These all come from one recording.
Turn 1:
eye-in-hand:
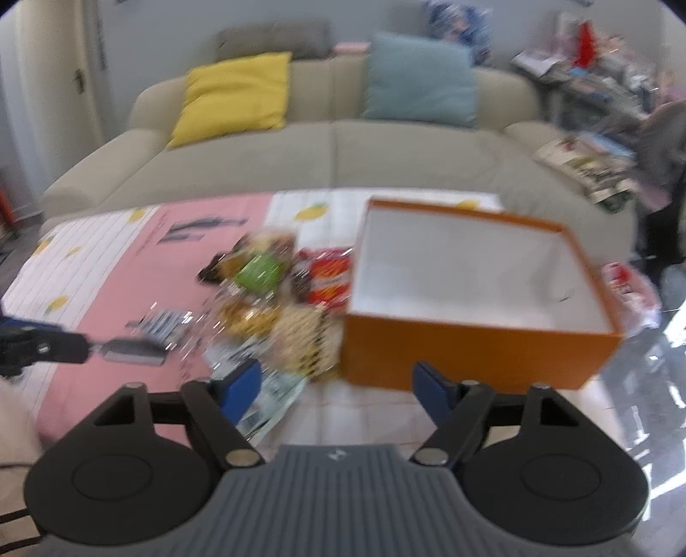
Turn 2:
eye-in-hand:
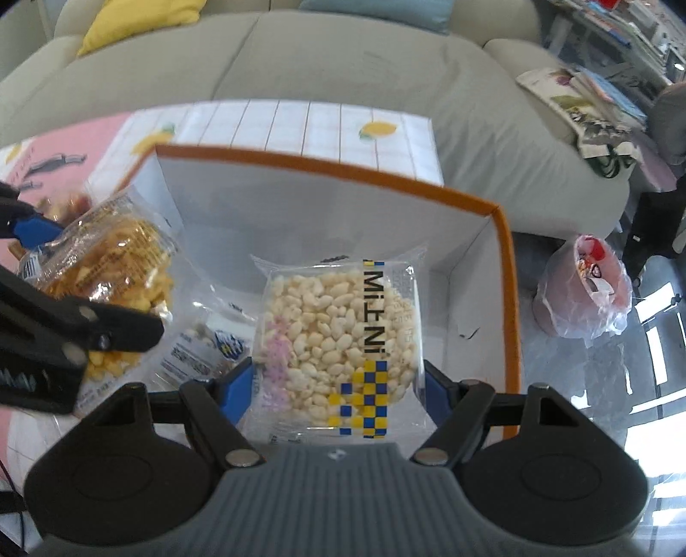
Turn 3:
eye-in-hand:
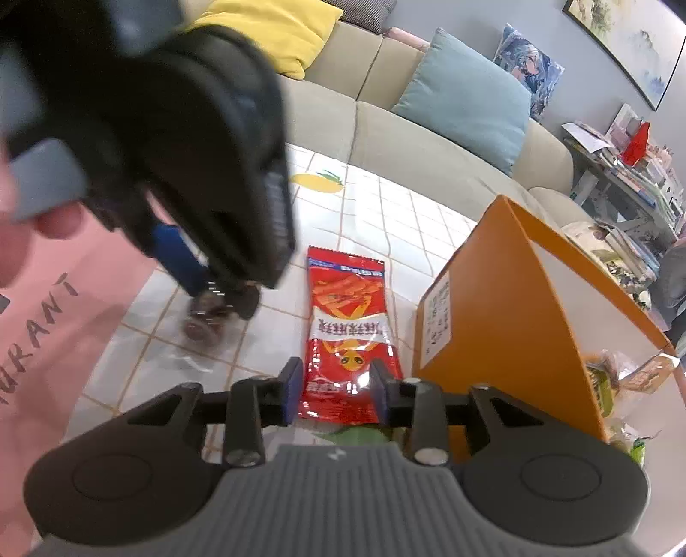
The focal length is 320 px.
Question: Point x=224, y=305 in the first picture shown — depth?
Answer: 14.9 inches.

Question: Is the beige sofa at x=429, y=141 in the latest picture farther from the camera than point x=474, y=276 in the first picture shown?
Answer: Yes.

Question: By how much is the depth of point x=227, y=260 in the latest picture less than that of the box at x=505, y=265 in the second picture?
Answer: 3.4 inches.

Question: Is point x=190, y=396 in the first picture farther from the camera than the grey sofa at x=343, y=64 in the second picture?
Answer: No.

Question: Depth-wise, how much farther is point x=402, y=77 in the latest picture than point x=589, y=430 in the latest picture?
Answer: 33.1 inches.

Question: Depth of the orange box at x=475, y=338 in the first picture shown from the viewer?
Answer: 10.3 inches.

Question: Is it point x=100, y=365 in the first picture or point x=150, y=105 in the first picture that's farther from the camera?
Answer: Point x=150, y=105 in the first picture.

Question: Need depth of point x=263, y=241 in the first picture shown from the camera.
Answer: 17.6 inches.

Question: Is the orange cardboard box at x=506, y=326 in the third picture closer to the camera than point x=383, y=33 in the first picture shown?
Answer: Yes.

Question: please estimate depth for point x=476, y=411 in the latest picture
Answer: 3.0 inches.

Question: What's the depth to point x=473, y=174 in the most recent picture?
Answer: 25.3 inches.

